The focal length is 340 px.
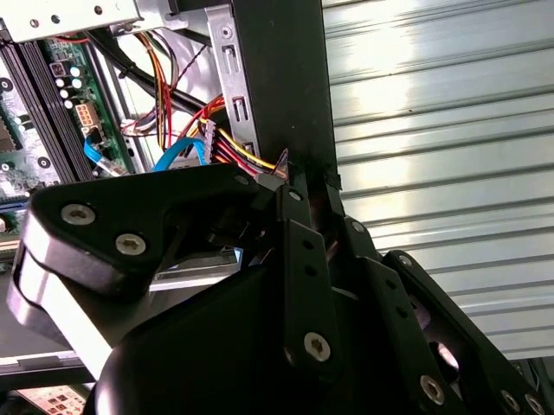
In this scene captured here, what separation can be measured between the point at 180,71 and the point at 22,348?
0.260 m

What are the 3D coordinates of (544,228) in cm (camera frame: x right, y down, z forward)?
(30.3, 2.6, 38.2)

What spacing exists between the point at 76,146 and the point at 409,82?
1.046 feet

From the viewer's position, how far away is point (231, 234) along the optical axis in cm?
11.3

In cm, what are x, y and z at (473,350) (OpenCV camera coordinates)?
(5.1, 3.7, 8.7)

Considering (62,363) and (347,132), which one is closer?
(62,363)

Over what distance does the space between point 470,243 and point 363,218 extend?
132mm

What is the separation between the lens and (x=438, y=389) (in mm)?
68

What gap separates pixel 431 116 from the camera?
0.329m

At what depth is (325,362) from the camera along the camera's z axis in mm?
64

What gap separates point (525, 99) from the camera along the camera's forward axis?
0.319m

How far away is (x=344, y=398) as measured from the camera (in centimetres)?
6.5

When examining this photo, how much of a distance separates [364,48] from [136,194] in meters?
0.282

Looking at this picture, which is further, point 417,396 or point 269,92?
point 269,92

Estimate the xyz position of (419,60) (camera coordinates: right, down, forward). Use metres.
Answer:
(0.130, -0.131, 0.306)

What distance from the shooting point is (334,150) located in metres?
0.167

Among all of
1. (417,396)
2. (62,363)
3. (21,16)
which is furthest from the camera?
(62,363)

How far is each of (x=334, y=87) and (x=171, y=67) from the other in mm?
146

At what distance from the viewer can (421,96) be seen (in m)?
0.321

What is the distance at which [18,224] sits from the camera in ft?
1.223

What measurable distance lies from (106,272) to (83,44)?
1.015 feet

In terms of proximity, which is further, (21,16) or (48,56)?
(48,56)

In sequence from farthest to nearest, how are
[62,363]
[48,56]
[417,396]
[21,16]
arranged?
[48,56] > [62,363] > [21,16] > [417,396]
